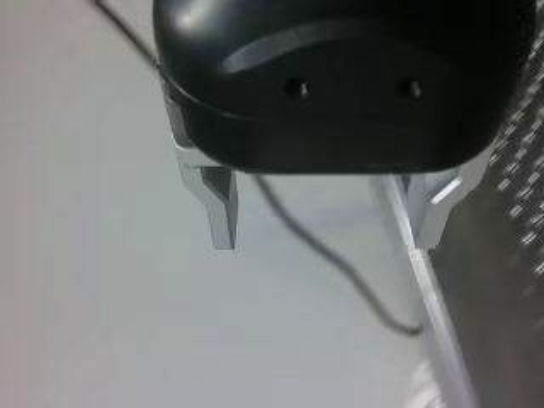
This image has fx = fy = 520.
- From the camera, how far is point (141, 36)? No need to be exact.
- 484 mm
- From the camera, how far is point (92, 191)? No need to be exact.
- 406 mm
- From the camera, how far is point (36, 352)? No need to be exact.
- 346 mm
